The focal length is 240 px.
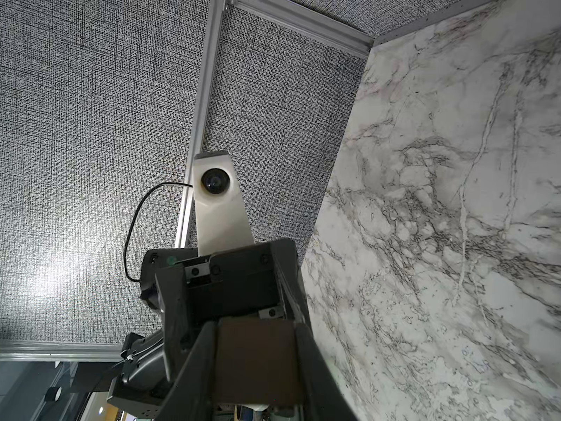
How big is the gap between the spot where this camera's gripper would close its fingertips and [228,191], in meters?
0.111

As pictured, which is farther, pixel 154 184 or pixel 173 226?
pixel 173 226

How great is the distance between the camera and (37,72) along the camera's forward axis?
1.534ft

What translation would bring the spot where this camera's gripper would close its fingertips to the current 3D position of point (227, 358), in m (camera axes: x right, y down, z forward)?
(-0.008, 0.000, -0.014)

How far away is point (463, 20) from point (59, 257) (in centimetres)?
102.9

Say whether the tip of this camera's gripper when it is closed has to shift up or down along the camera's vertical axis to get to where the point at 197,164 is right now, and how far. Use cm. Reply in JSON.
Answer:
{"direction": "up", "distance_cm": 7.9}

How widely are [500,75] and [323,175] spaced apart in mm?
462

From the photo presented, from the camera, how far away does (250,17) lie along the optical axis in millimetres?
562

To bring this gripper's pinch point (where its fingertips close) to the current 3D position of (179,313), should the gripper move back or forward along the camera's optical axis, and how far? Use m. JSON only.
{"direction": "forward", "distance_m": 0.038}

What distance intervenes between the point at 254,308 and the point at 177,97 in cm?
56.6

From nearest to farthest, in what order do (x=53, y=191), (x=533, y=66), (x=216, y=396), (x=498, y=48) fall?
(x=216, y=396), (x=533, y=66), (x=498, y=48), (x=53, y=191)

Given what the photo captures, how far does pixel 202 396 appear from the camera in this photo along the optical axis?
0.064 meters

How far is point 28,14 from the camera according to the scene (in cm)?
43.2

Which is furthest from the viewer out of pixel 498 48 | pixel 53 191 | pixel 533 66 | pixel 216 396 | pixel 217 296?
pixel 53 191

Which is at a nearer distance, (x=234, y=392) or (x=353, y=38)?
(x=234, y=392)

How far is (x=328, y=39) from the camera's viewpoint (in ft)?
2.048

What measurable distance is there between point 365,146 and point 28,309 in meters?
1.038

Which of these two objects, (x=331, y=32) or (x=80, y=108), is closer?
(x=80, y=108)

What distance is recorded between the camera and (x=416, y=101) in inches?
17.81

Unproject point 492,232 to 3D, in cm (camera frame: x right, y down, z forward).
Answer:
(26.1, 2.5, 32.0)

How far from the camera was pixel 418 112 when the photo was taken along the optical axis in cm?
44.3

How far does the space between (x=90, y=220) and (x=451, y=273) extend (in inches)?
31.79

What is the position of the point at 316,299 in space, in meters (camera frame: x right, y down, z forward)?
(0.093, 0.228, 0.668)

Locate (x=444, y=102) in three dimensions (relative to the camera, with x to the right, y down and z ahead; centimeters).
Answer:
(26.1, -16.3, 40.1)

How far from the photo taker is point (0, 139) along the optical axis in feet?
1.598

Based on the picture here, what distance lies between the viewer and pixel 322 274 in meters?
0.657

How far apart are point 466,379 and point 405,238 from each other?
0.616ft
